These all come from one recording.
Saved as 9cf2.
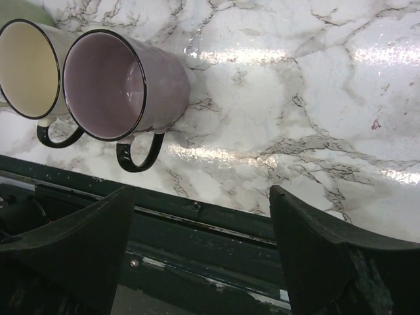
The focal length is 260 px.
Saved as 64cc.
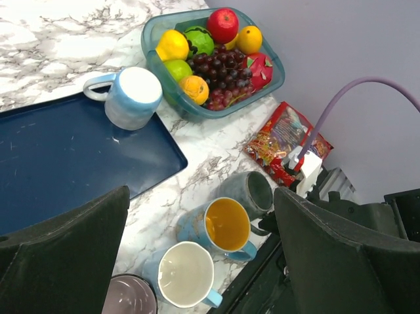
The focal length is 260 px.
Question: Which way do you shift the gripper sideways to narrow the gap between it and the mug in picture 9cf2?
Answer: left

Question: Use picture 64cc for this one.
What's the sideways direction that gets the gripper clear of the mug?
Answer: right

